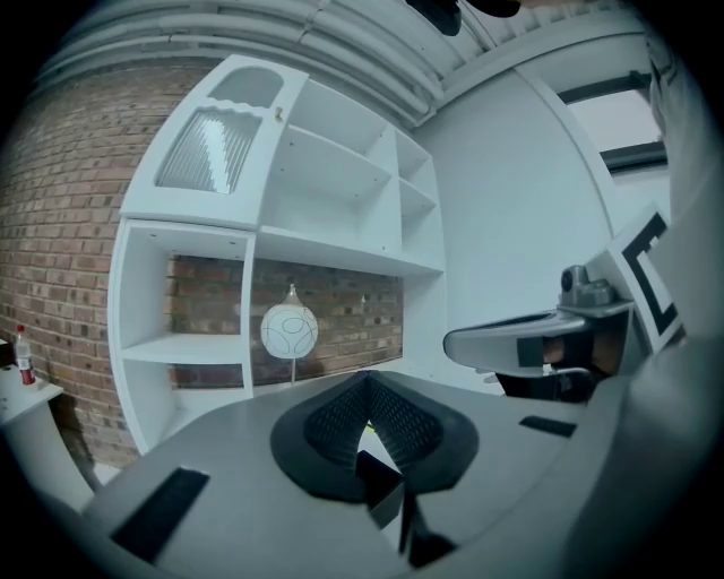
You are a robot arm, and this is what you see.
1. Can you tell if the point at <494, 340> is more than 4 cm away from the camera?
yes
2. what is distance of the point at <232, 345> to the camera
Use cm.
about 33.1 cm
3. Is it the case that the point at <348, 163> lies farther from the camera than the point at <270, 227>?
yes
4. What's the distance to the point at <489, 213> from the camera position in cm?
about 75.5 cm
